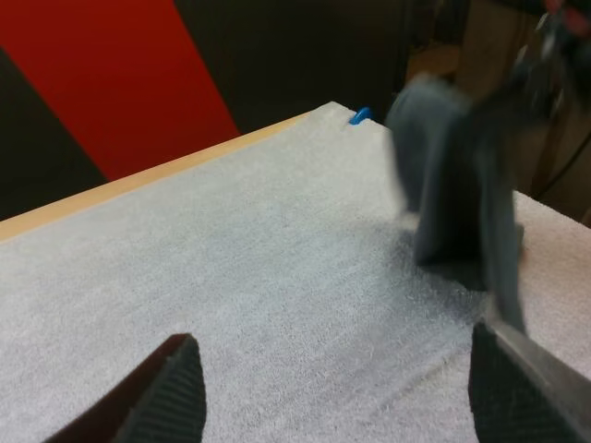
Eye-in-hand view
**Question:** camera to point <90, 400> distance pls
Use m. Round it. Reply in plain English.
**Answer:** Seen from the camera, point <90, 400> lies at a depth of 0.49 m.

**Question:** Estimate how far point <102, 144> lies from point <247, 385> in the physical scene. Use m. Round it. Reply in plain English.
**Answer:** Taking depth into account, point <247, 385> and point <102, 144> are 0.71 m apart.

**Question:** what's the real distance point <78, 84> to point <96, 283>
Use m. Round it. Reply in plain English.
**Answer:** The 3D distance between point <78, 84> and point <96, 283> comes to 0.50 m.

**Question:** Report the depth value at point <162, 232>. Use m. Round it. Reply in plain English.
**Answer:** In camera coordinates, point <162, 232> has a depth of 0.68 m.

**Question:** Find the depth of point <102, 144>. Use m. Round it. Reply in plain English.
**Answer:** The picture puts point <102, 144> at a depth of 1.05 m.

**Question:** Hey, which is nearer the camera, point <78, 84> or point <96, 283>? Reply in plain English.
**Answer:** Between point <78, 84> and point <96, 283>, the one that comes first in depth is point <96, 283>.

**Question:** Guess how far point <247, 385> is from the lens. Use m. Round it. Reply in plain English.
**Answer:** The camera is separated from point <247, 385> by 0.50 m.

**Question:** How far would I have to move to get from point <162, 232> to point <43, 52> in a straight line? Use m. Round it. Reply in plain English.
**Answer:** The estimated distance from point <43, 52> to point <162, 232> is 0.44 m.

